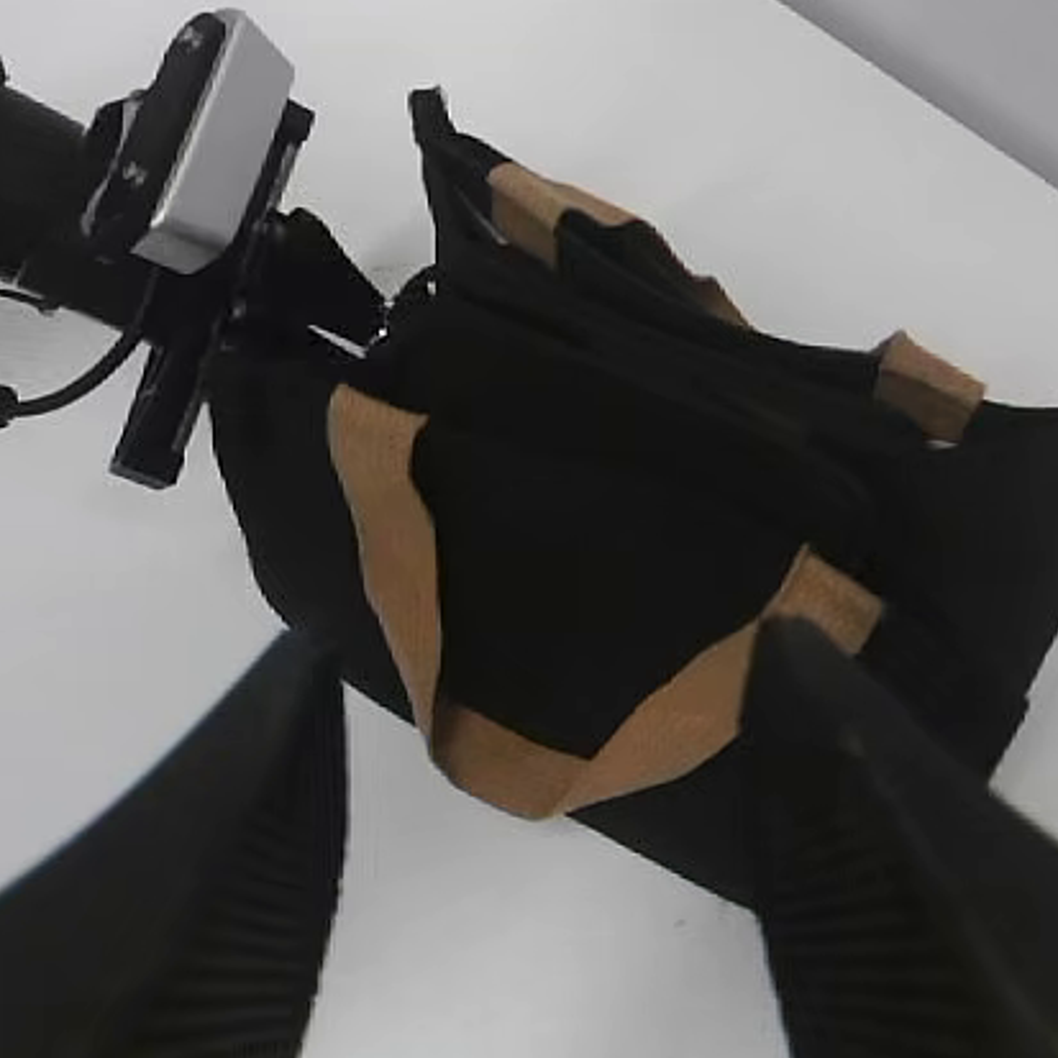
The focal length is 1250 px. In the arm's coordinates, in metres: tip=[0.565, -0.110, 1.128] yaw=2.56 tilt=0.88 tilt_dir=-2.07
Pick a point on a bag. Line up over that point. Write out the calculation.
Bag: pixel (631, 485)
Going straight down, the gripper lands at: (630, 969)
Offset right in the image ≈ 0.008 m
Offset up in the image ≈ 0.106 m
Image right, in the arm's axes = (cos(yaw), sin(yaw)) = (cos(2.56), sin(2.56)) = (-0.836, 0.549)
Image up, in the arm's axes = (-sin(yaw), cos(yaw)) = (-0.549, -0.836)
Move = offset right · image right + offset up · image up = 0.008 · (-0.836, 0.549) + 0.106 · (-0.549, -0.836) = (-0.065, -0.084) m
Target = tip + move = (0.565, -0.110) + (-0.065, -0.084) = (0.500, -0.194) m
Distance to move = √((-0.065)² + (-0.084)²) = 0.106 m
Lined up already (within 0.02 m)? 0.106 ≥ 0.02, so no
